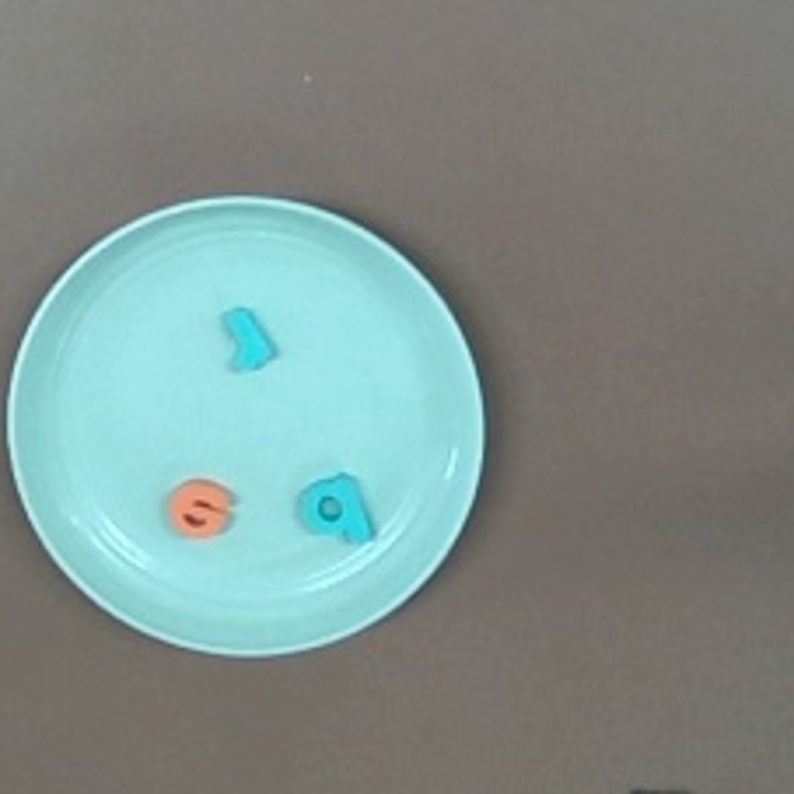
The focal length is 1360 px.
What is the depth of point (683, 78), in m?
0.553
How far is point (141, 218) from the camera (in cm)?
57.3
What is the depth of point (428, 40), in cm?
55.4
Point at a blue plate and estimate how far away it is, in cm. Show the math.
Position in the image: (246, 344)
Opposite edges: (8, 428), (480, 428)
Span in pixels = 480 - 8 = 472 px
True span: about 19.8 cm
Depth = focal length * true span / span in pixels = 1360 * 19.8 / 472 = 57.1 cm
